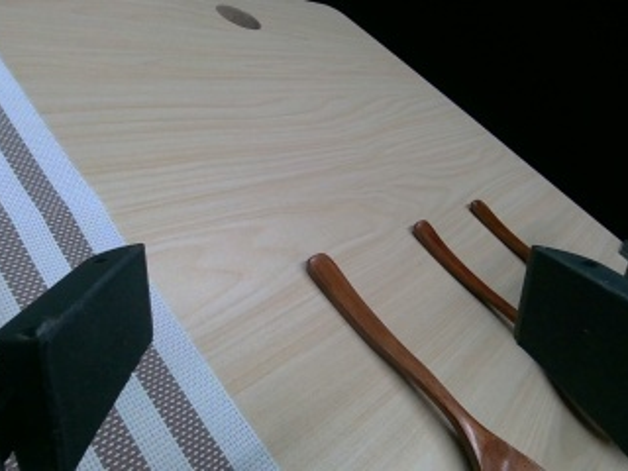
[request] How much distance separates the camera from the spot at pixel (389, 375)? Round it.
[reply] Around 0.21 m.
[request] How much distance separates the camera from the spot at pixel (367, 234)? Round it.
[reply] Around 0.28 m.
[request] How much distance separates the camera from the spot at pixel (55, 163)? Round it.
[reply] Around 0.20 m.
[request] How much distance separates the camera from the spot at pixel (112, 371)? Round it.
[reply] Around 0.08 m.
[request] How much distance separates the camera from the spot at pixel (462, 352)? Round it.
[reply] Around 0.24 m.
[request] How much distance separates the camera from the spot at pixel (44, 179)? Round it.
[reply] Around 0.19 m.
